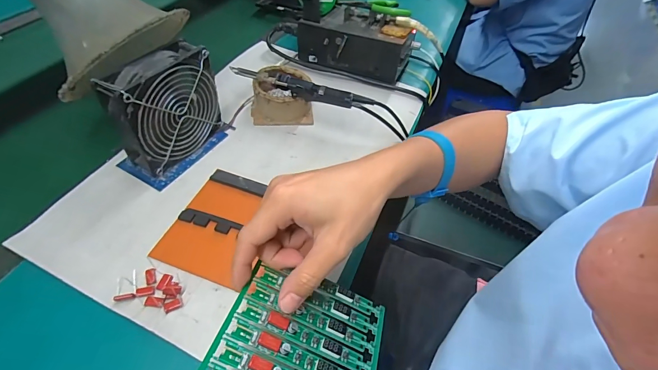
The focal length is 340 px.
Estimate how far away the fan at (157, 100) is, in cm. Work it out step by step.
Edges: (101, 103), (209, 53)
Physical size across the line of sight ~ 14.1 cm
Size in the image = sqrt((209 - 101)**2 + (103 - 53)**2) = 119 px
Distance from the camera = focal length * physical size / size in the image = 340 * 14.1 / 119 = 40.3 cm
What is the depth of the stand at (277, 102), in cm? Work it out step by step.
Edges: (251, 104), (311, 105)
Physical size across the line of sight ~ 8.9 cm
Size in the image = sqrt((311 - 251)**2 + (105 - 104)**2) = 60 px
Distance from the camera = focal length * physical size / size in the image = 340 * 8.9 / 60 = 50.4 cm
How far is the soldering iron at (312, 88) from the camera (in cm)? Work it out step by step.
Edges: (230, 67), (358, 105)
Physical size across the line of sight ~ 18.4 cm
Size in the image = sqrt((358 - 230)**2 + (105 - 67)**2) = 134 px
Distance from the camera = focal length * physical size / size in the image = 340 * 18.4 / 134 = 46.7 cm
